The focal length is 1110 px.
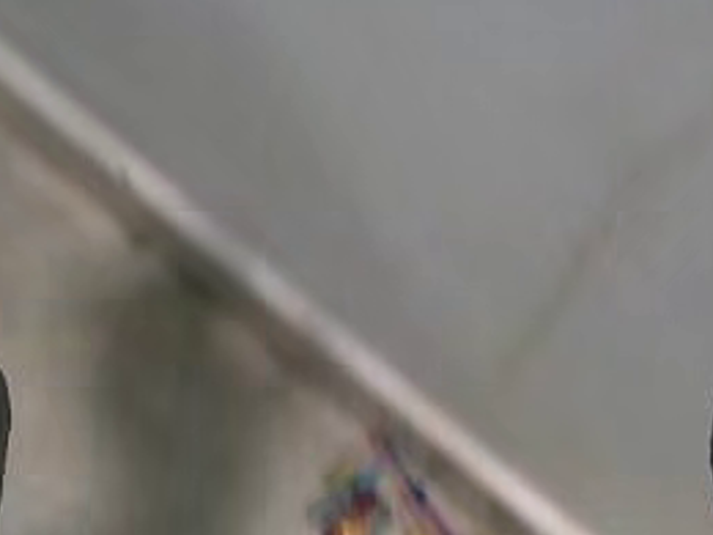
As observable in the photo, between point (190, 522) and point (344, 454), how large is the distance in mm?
103

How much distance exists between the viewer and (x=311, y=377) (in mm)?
683

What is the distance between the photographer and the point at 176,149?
1.865ft

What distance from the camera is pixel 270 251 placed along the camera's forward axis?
0.595 m

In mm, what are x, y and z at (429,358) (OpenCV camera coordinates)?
(34, 45, 551)

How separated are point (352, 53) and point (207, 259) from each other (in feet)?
0.974

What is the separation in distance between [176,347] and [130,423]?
5.7 centimetres

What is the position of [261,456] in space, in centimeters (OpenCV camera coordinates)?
(-5.9, 11.7, 68.4)

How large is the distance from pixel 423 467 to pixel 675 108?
41.0 cm

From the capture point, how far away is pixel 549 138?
1.107 feet

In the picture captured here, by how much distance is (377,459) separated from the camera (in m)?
0.684

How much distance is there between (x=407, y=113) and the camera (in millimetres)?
380

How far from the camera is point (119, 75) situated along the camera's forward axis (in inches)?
21.34

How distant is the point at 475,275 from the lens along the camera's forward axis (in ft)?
1.445

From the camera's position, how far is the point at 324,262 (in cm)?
54.7

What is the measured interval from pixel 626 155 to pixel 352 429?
40.5 centimetres

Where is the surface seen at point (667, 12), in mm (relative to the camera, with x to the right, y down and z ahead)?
(71, -59, 270)
